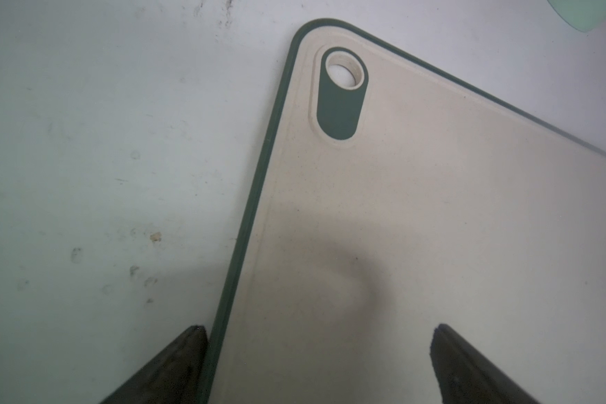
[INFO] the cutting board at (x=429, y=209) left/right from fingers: Right: 6.1 centimetres
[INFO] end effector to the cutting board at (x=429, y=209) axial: 5.4 centimetres
